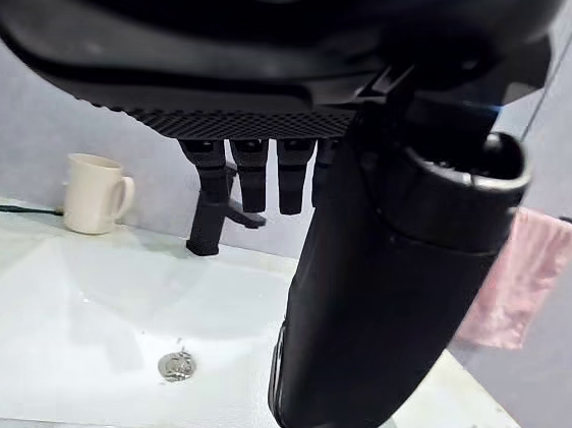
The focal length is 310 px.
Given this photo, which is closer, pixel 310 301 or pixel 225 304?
pixel 310 301

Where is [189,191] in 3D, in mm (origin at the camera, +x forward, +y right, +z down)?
(587, -177, -40)

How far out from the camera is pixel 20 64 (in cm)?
50.2

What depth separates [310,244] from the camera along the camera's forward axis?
6.6 cm

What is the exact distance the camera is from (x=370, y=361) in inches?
2.35

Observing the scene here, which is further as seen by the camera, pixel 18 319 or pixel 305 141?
pixel 18 319

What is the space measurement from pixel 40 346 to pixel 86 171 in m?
0.270

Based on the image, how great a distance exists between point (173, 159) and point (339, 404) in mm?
559

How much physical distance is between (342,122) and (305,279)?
1.48 inches

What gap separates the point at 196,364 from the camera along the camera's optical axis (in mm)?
385

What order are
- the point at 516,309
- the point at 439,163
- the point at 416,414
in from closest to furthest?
the point at 439,163, the point at 416,414, the point at 516,309

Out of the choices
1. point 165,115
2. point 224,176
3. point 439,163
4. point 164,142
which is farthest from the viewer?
point 164,142

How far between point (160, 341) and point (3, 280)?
0.184 meters

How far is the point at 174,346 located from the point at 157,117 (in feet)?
1.300

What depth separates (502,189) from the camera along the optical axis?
0.046 metres

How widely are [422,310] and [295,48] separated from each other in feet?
0.158

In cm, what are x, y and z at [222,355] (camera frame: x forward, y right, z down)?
(41.9, -8.7, 19.4)

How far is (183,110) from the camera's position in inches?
2.76

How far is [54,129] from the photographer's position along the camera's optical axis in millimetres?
530

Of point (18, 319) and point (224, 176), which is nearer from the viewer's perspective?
point (224, 176)

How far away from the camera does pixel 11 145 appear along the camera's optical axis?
20.80 inches

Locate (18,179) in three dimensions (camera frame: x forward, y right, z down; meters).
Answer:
(0.543, -0.443, -0.056)

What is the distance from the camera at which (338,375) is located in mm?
63
